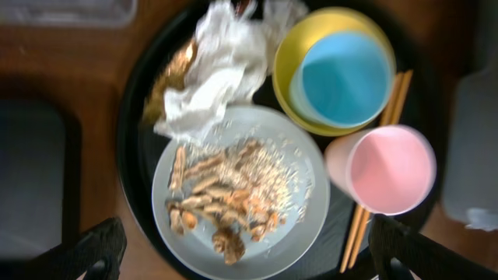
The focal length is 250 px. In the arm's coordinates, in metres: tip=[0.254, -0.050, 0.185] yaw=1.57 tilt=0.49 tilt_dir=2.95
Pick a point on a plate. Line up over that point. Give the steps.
Plate: at (257, 121)
Going straight down, the gripper lands at: (231, 176)
Gap right in the image ≈ 0.027 m
Gap up in the image ≈ 0.058 m
Image right, in the arm's axes = (cos(yaw), sin(yaw)) = (cos(1.57), sin(1.57)) = (0.001, 1.000)
Image up, in the arm's axes = (-sin(yaw), cos(yaw)) = (-1.000, 0.001)
Move = gap right * image right + gap up * image up = 0.027 * (0.001, 1.000) + 0.058 * (-1.000, 0.001) = (-0.058, 0.027) m
Goal = tip + move = (0.254, -0.050) + (-0.058, 0.027) = (0.196, -0.023) m
Distance to move = sqrt((-0.058)^2 + 0.027^2) = 0.064 m
Lined up before moving (within 0.02 m)? 0.064 >= 0.02, so no
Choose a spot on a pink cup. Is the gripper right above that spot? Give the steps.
Pink cup: at (381, 159)
Going straight down, the gripper lands at: (231, 176)
Gap right in the image ≈ 0.138 m
Gap up in the image ≈ 0.020 m
Image right, in the arm's axes = (cos(yaw), sin(yaw)) = (cos(1.57), sin(1.57)) = (0.001, 1.000)
Image up, in the arm's axes = (-sin(yaw), cos(yaw)) = (-1.000, 0.001)
Move = gap right * image right + gap up * image up = 0.138 * (0.001, 1.000) + 0.020 * (-1.000, 0.001) = (-0.020, 0.138) m
Goal = tip + move = (0.254, -0.050) + (-0.020, 0.138) = (0.234, 0.088) m
Distance to move = sqrt((-0.020)^2 + 0.138^2) = 0.139 m
Lined up (within 0.02 m)? 0.139 >= 0.02, so no
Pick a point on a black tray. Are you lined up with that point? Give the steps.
Black tray: at (141, 145)
Going straight down, the gripper lands at: (231, 176)
Gap right in the image ≈ -0.097 m
Gap up in the image ≈ 0.033 m
Image right, in the arm's axes = (cos(yaw), sin(yaw)) = (cos(1.57), sin(1.57)) = (0.001, 1.000)
Image up, in the arm's axes = (-sin(yaw), cos(yaw)) = (-1.000, 0.001)
Move = gap right * image right + gap up * image up = -0.097 * (0.001, 1.000) + 0.033 * (-1.000, 0.001) = (-0.033, -0.097) m
Goal = tip + move = (0.254, -0.050) + (-0.033, -0.097) = (0.221, -0.147) m
Distance to move = sqrt((-0.033)^2 + (-0.097)^2) = 0.102 m
Lined up (within 0.02 m)? 0.102 >= 0.02, so no
